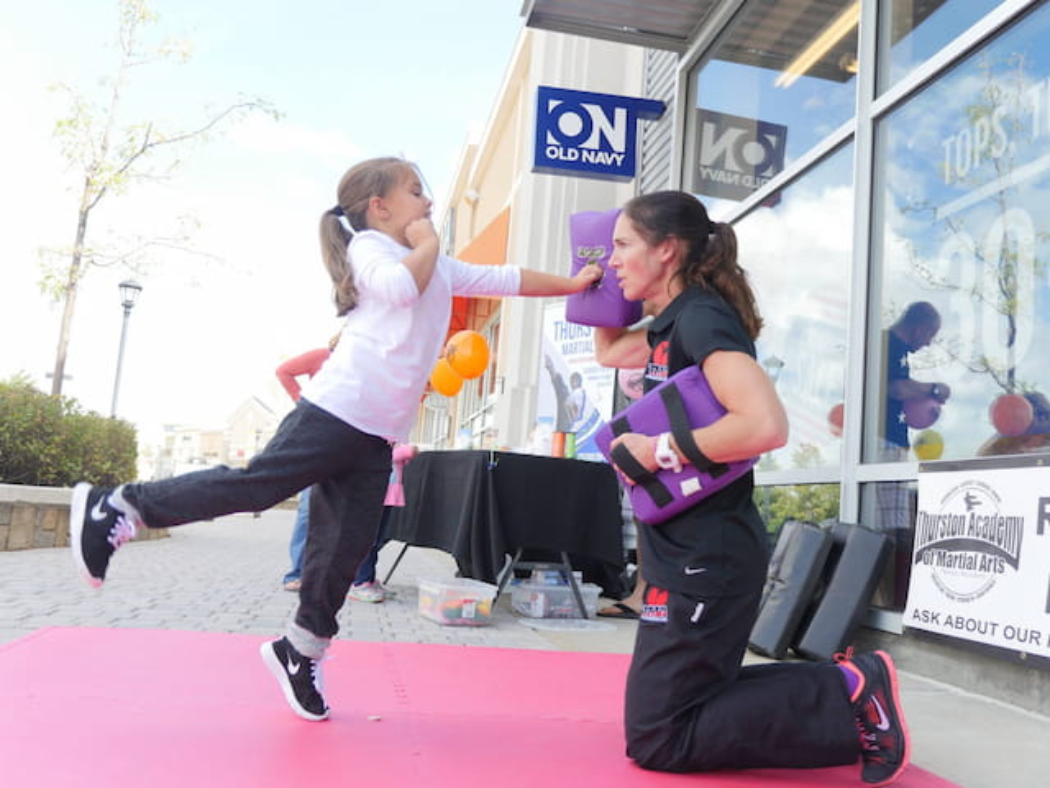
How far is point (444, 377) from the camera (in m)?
7.211
